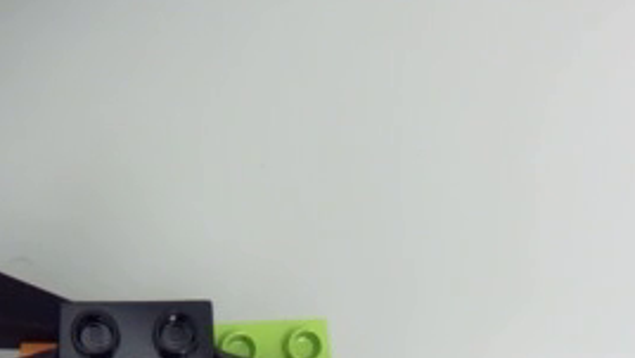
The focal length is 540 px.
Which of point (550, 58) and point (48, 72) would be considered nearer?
point (550, 58)

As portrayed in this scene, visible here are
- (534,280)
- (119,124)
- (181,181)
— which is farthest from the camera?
(119,124)

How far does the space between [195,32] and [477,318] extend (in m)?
0.297

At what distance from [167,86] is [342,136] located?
0.142 metres

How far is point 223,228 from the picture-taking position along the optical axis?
31.8 cm

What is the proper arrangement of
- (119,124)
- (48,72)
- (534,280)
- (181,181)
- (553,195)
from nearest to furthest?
1. (534,280)
2. (553,195)
3. (181,181)
4. (119,124)
5. (48,72)

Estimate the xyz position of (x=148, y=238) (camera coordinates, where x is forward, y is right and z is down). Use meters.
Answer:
(0.323, -0.105, 0.037)

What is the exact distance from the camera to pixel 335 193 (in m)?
0.320

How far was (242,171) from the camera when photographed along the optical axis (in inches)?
13.29

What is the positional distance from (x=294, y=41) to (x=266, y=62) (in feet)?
0.091

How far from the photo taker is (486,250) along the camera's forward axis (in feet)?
0.946

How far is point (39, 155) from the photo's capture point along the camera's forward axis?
1.238 ft

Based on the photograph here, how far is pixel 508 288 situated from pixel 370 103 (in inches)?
5.70

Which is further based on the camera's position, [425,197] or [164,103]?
[164,103]

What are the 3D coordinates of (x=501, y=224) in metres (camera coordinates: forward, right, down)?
(0.295, 0.106, 0.023)

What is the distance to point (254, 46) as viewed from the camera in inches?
15.51

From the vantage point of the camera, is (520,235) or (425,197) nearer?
(520,235)

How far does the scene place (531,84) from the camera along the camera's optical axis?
0.338 meters

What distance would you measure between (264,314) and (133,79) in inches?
8.66

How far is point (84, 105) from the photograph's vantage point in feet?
1.297

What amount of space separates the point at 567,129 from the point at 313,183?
0.553 ft

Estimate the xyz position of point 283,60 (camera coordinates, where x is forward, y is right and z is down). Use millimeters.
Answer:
(381, -22, -84)

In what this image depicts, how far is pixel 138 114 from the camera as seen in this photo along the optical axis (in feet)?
1.241
